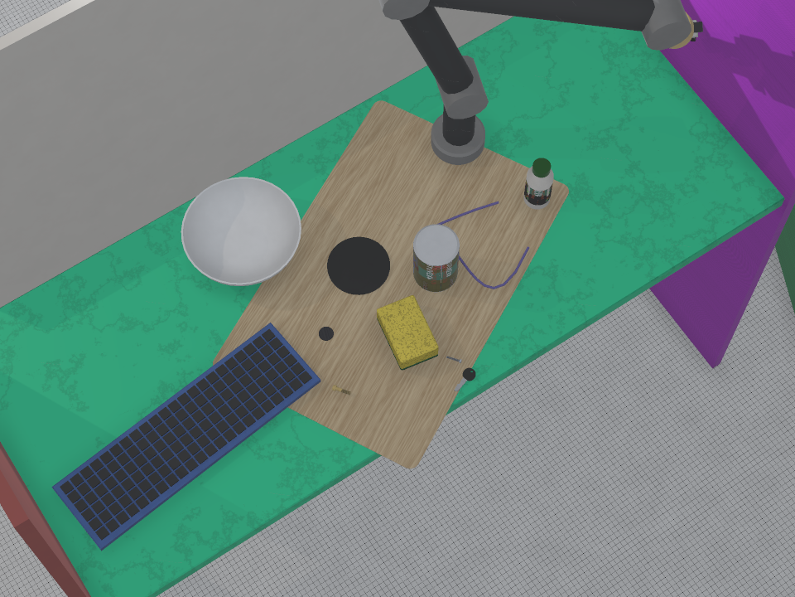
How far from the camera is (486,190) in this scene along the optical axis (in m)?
2.782

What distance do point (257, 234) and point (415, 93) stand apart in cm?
38.3

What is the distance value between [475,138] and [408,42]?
479 mm

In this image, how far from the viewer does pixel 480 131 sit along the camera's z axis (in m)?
2.789

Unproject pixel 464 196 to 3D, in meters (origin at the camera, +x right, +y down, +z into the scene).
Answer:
(0.114, -0.172, 2.777)

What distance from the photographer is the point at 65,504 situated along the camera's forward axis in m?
2.548

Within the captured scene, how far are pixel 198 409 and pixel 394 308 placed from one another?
35.4 centimetres

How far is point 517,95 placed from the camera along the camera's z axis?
2.859 meters

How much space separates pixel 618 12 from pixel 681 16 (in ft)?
0.310

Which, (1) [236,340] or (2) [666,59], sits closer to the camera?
(1) [236,340]

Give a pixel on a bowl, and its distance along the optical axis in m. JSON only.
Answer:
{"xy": [241, 231], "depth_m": 2.748}

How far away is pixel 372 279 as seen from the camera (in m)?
2.712

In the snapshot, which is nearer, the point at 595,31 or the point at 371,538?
the point at 595,31

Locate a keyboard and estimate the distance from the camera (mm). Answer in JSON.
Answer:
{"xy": [185, 435], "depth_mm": 2588}

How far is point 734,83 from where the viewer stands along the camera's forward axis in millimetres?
2717

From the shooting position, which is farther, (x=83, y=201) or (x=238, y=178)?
(x=83, y=201)

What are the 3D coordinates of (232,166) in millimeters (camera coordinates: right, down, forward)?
(-320, -256, 3179)

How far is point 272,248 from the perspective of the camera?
8.969 ft

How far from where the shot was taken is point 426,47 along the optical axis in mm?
2471
